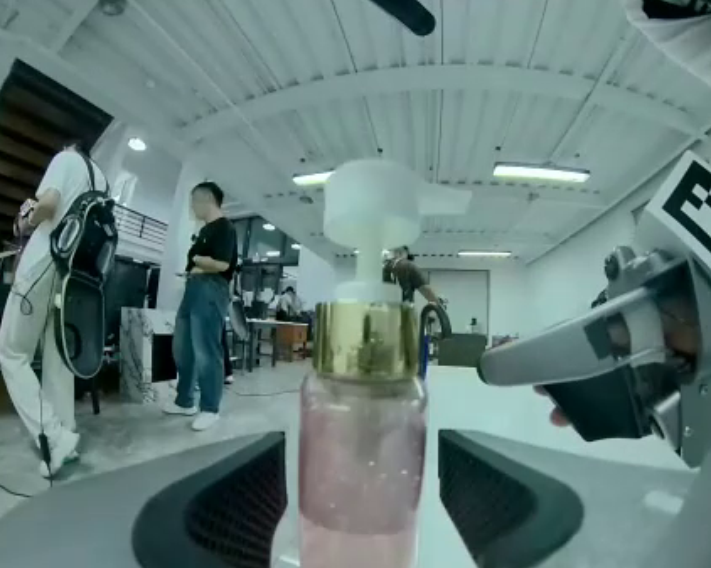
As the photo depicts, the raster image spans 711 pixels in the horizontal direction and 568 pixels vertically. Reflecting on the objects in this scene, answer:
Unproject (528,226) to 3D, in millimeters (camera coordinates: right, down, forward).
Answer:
(3251, -1147, 4276)

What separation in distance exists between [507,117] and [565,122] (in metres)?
0.599

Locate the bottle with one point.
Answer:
[363,498]

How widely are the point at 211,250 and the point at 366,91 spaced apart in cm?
172.4

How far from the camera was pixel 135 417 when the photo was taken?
4.414ft

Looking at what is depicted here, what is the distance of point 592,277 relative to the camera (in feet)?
11.263

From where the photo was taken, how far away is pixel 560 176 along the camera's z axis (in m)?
2.277

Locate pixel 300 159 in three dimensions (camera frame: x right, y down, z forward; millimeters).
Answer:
(-699, -1605, 3116)

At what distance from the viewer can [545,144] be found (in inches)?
88.56

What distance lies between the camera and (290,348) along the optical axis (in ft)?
15.489

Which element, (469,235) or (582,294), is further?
(469,235)

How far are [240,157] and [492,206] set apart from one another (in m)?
3.801

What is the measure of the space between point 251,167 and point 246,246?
281.3 cm

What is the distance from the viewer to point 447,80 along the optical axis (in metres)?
1.680

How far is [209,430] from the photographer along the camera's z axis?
143.7 centimetres

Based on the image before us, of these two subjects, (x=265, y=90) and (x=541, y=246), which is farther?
(x=541, y=246)

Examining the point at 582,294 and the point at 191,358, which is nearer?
the point at 191,358

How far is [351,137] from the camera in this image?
2679 mm
